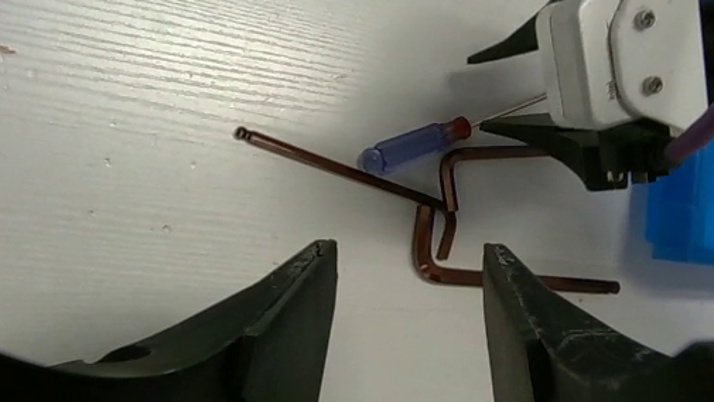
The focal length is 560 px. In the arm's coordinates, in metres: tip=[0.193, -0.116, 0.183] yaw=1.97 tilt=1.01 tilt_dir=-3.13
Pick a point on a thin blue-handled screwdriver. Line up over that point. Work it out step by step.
Thin blue-handled screwdriver: pixel (386, 157)
Spot straight below the gripper: (254, 228)
Gap right in the image ≈ 0.072 m
Gap up in the image ≈ 0.040 m
Image right, in the arm's axes = (cos(yaw), sin(yaw)) = (cos(1.97), sin(1.97)) = (-0.389, 0.921)
Image up, in the arm's axes = (-sin(yaw), cos(yaw)) = (-0.921, -0.389)
Move = gap right × image right + gap up × image up = 0.072 × (-0.389, 0.921) + 0.040 × (-0.921, -0.389) = (-0.065, 0.051) m
Target = tip + move = (0.193, -0.116) + (-0.065, 0.051) = (0.128, -0.065) m
Distance to move = √((-0.065)² + 0.051²) = 0.083 m
Lined up before the move (within 0.02 m)? 0.083 ≥ 0.02, so no
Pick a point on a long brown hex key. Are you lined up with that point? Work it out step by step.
Long brown hex key: pixel (443, 275)
Spot straight below the gripper: (254, 228)
Gap right in the image ≈ 0.115 m
Gap up in the image ≈ -0.031 m
Image right, in the arm's axes = (cos(yaw), sin(yaw)) = (cos(1.97), sin(1.97)) = (-0.389, 0.921)
Image up, in the arm's axes = (-sin(yaw), cos(yaw)) = (-0.921, -0.389)
Move = gap right × image right + gap up × image up = 0.115 × (-0.389, 0.921) + (-0.031) × (-0.921, -0.389) = (-0.016, 0.118) m
Target = tip + move = (0.193, -0.116) + (-0.016, 0.118) = (0.177, 0.002) m
Distance to move = √((-0.016)² + 0.118²) = 0.119 m
Lined up (within 0.02 m)? 0.119 ≥ 0.02, so no
